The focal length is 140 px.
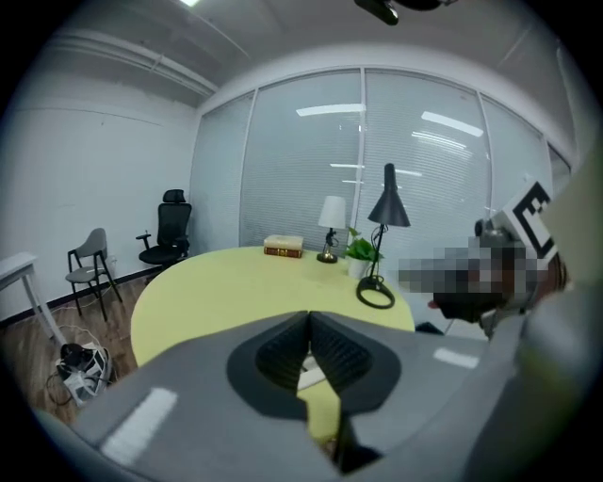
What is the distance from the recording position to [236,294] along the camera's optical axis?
41.3cm

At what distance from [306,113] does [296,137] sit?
0.251 m

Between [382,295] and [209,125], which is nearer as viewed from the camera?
[382,295]

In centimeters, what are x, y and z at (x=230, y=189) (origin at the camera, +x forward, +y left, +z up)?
(136.1, 77.8, 53.4)

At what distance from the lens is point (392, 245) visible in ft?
3.030

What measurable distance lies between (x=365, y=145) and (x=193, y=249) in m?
2.409

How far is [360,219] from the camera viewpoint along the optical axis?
0.982 m

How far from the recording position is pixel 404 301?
45.2 centimetres

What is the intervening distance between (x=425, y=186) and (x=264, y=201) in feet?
4.226

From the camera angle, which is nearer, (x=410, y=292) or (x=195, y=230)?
(x=410, y=292)

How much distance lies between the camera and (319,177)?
40.71 inches

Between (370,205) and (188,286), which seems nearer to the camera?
(188,286)

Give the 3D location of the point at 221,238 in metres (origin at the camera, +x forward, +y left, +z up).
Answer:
(1.500, 0.942, 0.015)

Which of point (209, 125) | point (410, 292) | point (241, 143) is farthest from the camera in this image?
point (209, 125)

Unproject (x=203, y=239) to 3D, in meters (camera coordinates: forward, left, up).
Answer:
(1.648, 1.315, 0.004)

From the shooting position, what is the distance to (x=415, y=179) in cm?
79.9

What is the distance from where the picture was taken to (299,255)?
827mm

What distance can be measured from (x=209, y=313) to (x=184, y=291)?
0.499 ft

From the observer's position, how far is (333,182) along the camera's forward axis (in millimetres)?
1006

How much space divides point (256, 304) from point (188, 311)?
0.190 meters

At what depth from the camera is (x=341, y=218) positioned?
2.504 feet

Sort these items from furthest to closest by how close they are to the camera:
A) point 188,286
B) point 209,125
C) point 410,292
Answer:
point 209,125
point 410,292
point 188,286

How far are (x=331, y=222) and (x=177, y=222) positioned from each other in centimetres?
190.7
